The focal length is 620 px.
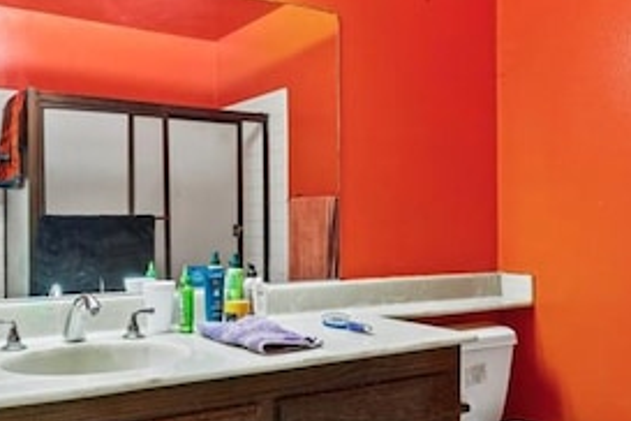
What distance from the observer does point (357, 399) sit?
153cm

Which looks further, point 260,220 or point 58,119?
point 260,220

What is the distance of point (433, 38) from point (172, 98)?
107 centimetres

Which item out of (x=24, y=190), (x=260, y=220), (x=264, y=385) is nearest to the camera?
(x=264, y=385)

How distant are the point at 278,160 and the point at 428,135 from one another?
636 millimetres

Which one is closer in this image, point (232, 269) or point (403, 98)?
point (232, 269)

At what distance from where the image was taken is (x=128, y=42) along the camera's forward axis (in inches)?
73.7

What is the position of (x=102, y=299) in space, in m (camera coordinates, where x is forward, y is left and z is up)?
(1.68, 0.61, -0.25)

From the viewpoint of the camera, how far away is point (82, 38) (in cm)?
178

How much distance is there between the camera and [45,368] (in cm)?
144

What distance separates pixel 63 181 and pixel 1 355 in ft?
1.80

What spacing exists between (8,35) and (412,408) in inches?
58.6

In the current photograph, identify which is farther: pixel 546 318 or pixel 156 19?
pixel 546 318

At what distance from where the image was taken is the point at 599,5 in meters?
2.33

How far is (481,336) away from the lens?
2.19 meters

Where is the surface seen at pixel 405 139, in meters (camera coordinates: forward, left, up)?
(2.40, -0.31, 0.26)

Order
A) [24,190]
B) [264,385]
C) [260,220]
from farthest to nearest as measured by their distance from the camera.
[260,220], [24,190], [264,385]

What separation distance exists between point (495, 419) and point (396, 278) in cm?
59

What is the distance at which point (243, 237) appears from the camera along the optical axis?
2071 mm

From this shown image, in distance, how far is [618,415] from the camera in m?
2.26

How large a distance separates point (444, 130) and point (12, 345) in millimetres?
1738

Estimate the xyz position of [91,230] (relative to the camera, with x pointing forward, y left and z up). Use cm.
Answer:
(176, 67, -6)

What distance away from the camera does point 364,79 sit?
90.2 inches
